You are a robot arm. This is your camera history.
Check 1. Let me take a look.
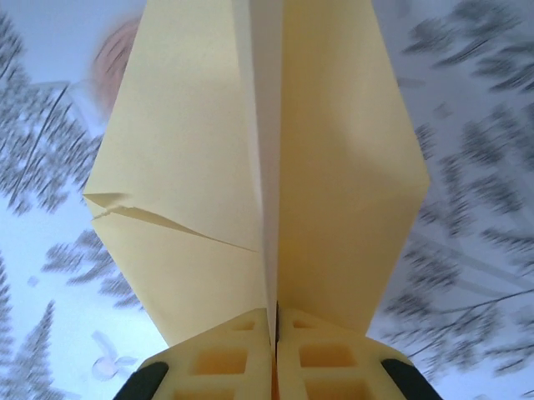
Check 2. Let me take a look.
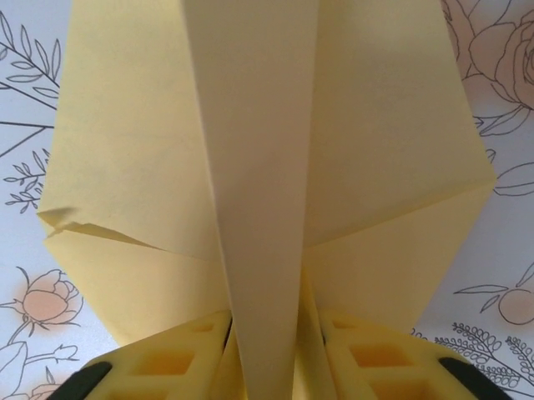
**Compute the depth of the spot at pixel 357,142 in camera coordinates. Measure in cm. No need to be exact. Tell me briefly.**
Around 8 centimeters.

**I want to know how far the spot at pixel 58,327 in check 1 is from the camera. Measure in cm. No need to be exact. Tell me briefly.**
12 centimeters.

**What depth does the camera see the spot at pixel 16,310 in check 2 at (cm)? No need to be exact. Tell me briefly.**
It's 10 centimeters away.

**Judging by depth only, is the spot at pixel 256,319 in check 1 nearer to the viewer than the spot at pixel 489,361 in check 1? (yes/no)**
Yes

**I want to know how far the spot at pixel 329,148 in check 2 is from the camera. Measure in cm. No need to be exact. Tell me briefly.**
The spot at pixel 329,148 in check 2 sits about 9 centimeters away.

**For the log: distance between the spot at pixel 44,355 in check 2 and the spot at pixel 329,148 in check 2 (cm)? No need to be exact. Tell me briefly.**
approx 10 centimeters

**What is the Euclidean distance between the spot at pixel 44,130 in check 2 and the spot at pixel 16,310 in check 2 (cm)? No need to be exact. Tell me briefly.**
My estimate is 5 centimeters.

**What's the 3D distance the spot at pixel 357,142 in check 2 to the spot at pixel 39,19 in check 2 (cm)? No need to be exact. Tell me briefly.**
About 9 centimeters, straight-line.

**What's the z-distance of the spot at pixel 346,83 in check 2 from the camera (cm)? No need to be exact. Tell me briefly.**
Roughly 8 centimeters.

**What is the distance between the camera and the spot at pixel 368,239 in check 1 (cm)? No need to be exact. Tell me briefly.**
10 centimeters.

